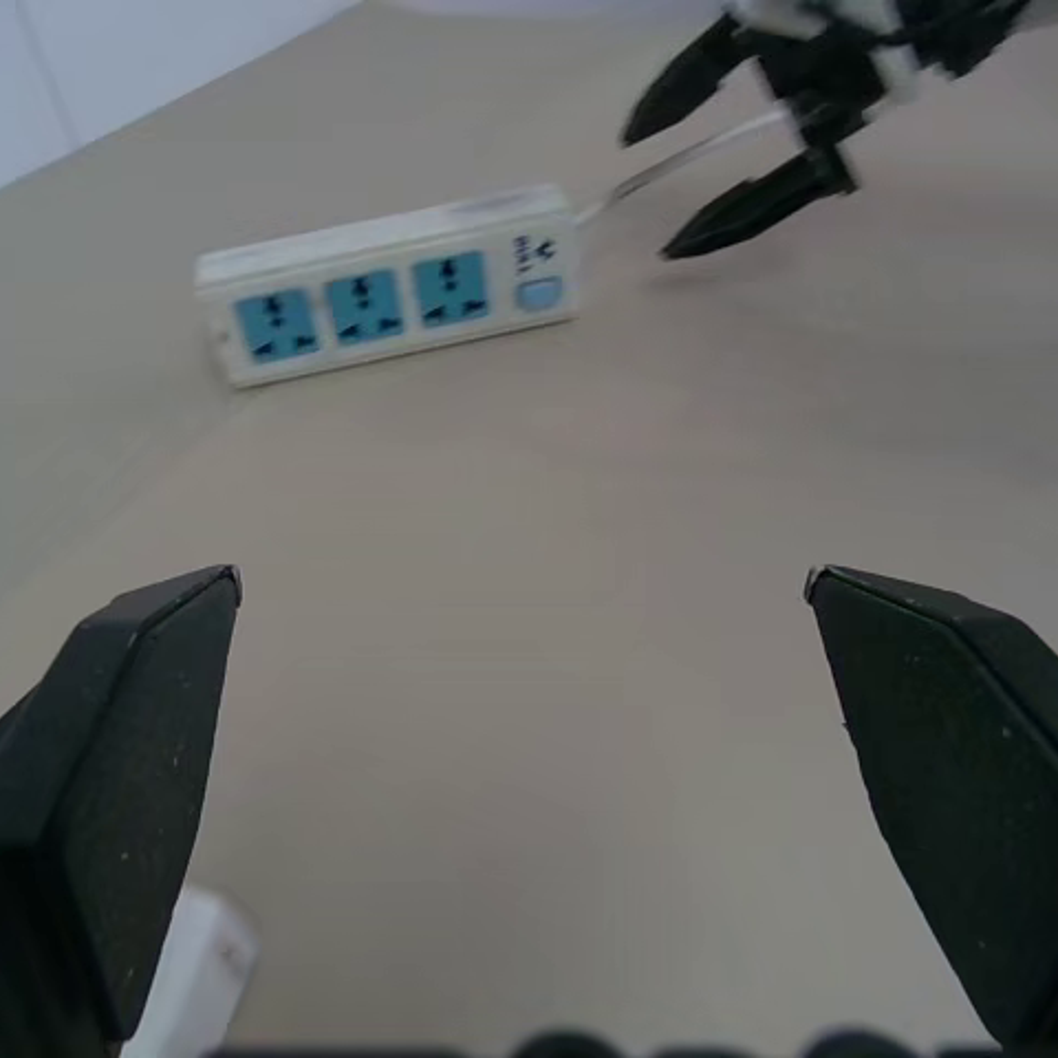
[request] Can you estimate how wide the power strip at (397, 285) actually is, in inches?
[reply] Approximately 2.4 inches
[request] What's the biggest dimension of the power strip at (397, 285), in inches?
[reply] Approximately 6.8 inches
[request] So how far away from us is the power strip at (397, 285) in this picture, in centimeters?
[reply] Approximately 39.4 centimeters
